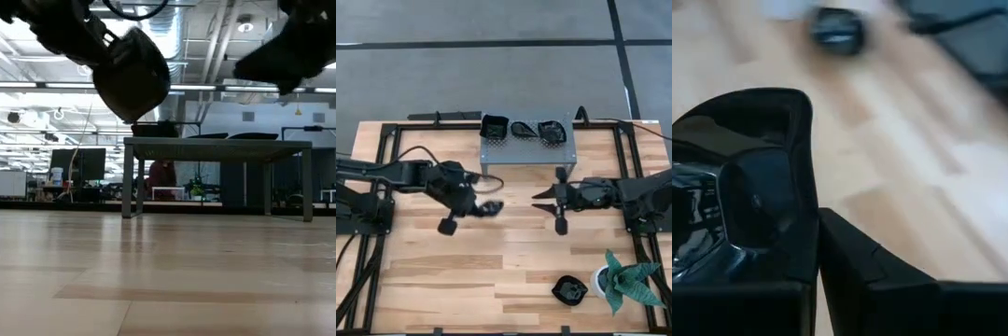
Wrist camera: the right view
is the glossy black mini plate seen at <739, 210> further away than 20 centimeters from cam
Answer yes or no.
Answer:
No.
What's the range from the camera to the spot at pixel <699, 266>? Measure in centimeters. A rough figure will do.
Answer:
12 centimeters.
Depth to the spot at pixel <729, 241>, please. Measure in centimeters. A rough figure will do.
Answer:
12 centimeters.
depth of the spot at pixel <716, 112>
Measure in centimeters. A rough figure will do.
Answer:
13 centimeters.
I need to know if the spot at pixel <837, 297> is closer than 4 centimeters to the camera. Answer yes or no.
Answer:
No.
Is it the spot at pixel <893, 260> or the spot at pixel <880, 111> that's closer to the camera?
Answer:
The spot at pixel <893, 260>.
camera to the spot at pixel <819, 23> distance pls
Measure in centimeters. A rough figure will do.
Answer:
39 centimeters.
